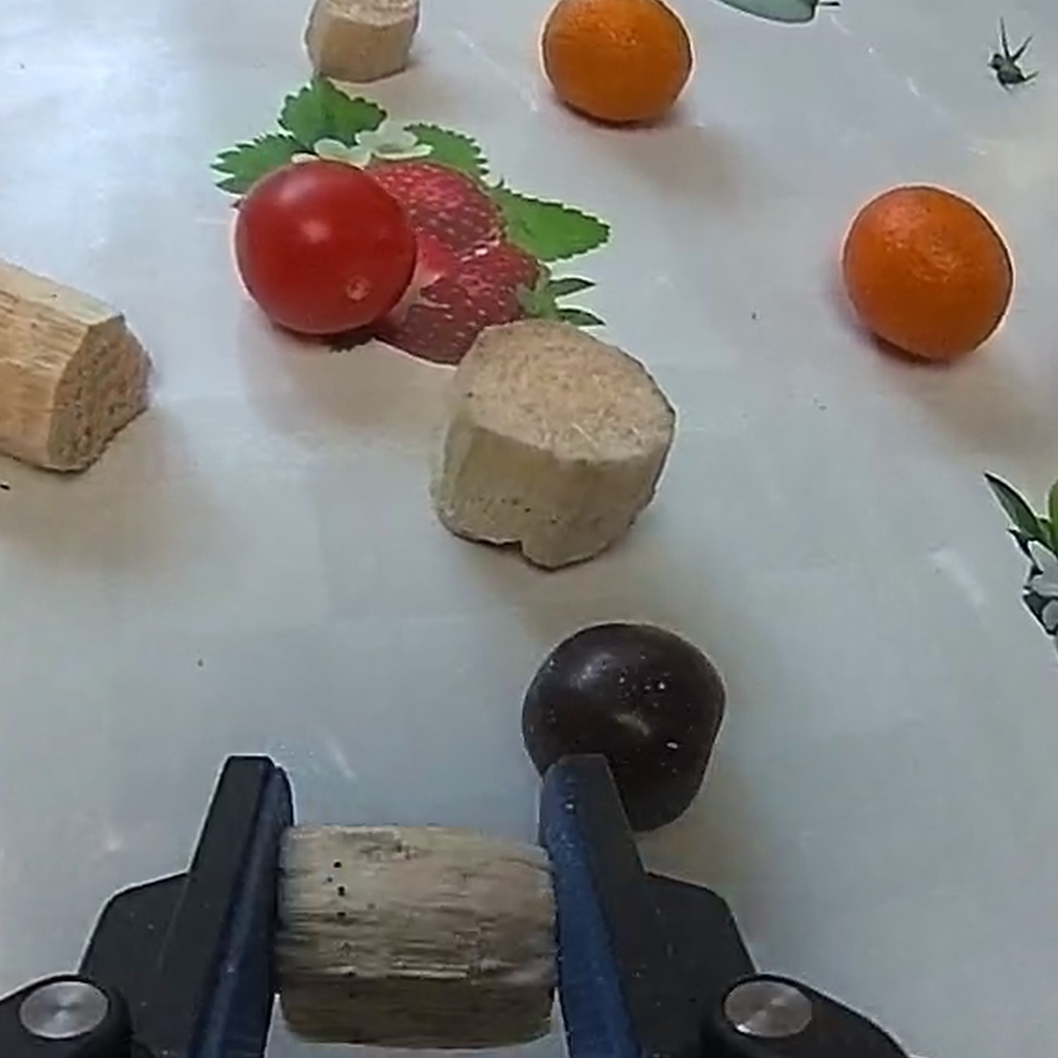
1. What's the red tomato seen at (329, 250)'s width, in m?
About 0.032m
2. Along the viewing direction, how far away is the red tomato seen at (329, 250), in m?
About 0.191m
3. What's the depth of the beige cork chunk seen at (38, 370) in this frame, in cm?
About 16.7cm
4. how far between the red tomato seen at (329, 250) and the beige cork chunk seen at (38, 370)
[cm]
About 5.4cm
